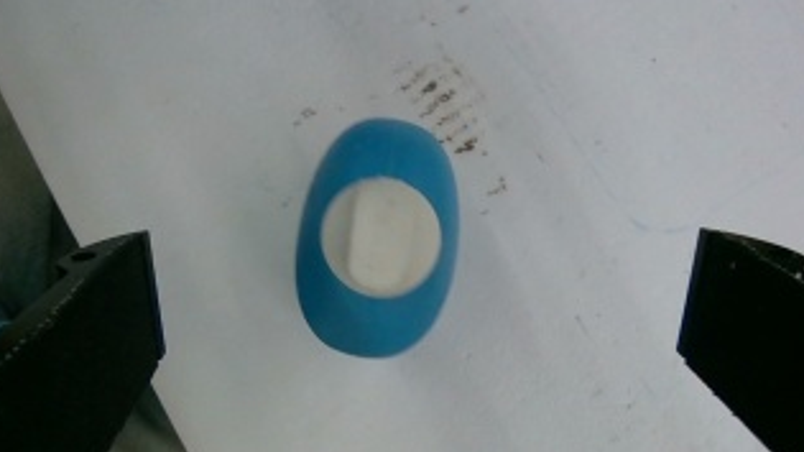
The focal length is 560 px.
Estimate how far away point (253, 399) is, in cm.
32.4
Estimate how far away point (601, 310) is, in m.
0.337
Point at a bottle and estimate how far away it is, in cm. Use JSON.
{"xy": [379, 238], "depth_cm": 15.5}
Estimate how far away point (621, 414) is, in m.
0.326
